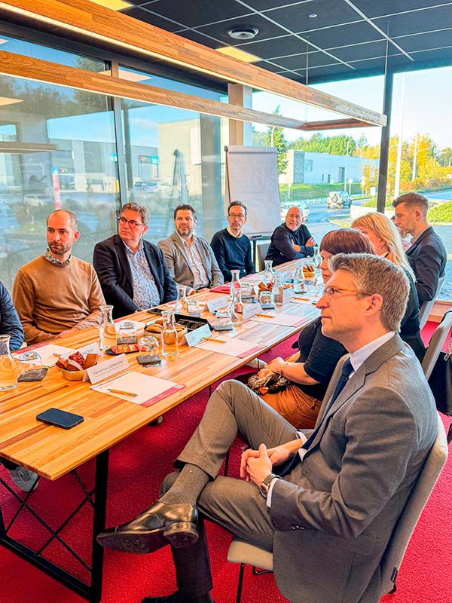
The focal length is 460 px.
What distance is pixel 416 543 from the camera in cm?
202

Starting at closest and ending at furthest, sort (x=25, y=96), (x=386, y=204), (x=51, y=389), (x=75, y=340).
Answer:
(x=51, y=389)
(x=75, y=340)
(x=25, y=96)
(x=386, y=204)

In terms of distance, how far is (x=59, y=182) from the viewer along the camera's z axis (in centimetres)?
444

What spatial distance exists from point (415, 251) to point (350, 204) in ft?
9.73

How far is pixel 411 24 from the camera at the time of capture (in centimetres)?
397

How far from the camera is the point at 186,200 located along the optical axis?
5980 millimetres

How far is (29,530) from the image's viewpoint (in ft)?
6.73

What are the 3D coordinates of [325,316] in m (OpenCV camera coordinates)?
(0.31, 0.05, 1.43)

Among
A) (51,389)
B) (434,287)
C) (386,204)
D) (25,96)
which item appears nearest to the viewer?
(51,389)

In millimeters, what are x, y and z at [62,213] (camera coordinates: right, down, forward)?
(-1096, -587, 3059)

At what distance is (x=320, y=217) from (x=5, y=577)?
578 centimetres

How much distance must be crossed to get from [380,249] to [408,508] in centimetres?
164

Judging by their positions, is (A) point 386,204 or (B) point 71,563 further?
(A) point 386,204

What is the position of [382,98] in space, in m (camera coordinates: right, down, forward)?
(1.94, -2.52, 5.68)

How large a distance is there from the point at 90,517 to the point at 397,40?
15.7ft

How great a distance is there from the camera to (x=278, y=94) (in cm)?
321

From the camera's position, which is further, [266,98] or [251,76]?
[266,98]

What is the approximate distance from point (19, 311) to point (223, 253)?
2.43 m

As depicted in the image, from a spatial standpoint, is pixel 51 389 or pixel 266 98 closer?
pixel 51 389

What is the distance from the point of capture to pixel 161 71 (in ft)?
17.4

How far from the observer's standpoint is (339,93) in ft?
19.2

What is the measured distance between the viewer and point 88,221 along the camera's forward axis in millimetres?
4785

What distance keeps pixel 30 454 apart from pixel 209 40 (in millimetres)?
4237
